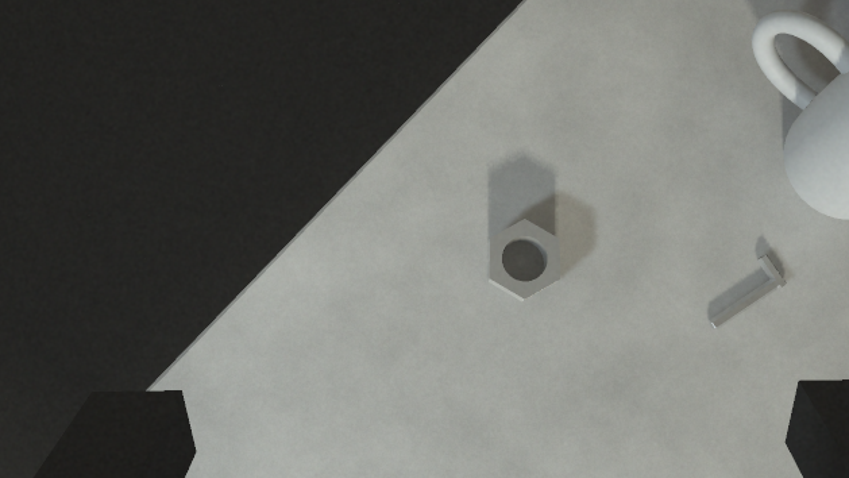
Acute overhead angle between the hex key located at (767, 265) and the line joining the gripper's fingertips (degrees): 32
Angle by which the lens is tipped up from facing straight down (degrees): 9
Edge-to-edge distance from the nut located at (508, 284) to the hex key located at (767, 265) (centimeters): 7
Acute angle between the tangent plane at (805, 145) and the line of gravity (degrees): 4
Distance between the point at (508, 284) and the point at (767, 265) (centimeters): 12
